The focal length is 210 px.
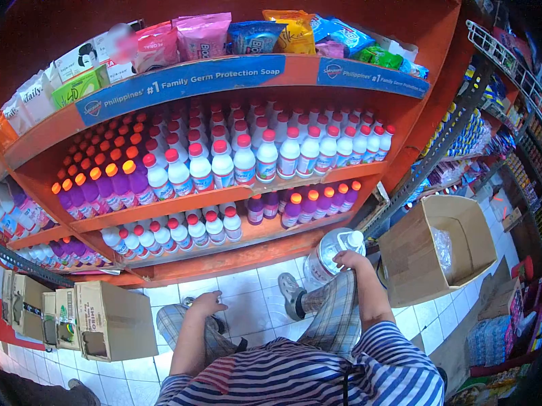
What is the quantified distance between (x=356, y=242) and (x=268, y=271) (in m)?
0.506

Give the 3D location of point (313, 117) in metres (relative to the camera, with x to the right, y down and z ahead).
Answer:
(0.104, -0.205, 0.460)

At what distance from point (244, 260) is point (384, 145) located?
2.483 feet

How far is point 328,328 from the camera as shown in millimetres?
462

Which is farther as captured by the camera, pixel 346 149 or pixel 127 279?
pixel 127 279

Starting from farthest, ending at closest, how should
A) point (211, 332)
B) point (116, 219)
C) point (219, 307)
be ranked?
point (219, 307) > point (211, 332) > point (116, 219)

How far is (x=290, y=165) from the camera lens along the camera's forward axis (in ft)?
1.488

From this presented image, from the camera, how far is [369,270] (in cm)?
47.8

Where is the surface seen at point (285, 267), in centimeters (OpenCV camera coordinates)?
(7.8, 32.6, 102.1)

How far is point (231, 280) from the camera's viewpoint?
949 millimetres

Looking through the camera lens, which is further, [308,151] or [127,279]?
[127,279]

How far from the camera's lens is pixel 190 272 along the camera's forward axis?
2.915ft

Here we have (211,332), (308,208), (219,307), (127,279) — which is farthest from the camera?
(127,279)

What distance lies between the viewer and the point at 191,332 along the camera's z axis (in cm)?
39.2

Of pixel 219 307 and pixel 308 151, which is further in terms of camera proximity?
pixel 219 307

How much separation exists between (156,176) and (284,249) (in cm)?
73.1

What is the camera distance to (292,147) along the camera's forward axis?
0.423 m

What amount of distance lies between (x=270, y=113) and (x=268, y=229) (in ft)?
1.352

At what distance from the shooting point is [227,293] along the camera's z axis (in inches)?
35.68

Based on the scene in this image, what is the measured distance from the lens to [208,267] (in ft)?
2.999

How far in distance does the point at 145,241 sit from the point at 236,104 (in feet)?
1.568

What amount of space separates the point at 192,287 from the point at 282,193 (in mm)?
650

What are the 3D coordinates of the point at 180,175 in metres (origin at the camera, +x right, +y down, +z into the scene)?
(-0.177, -0.054, 0.377)
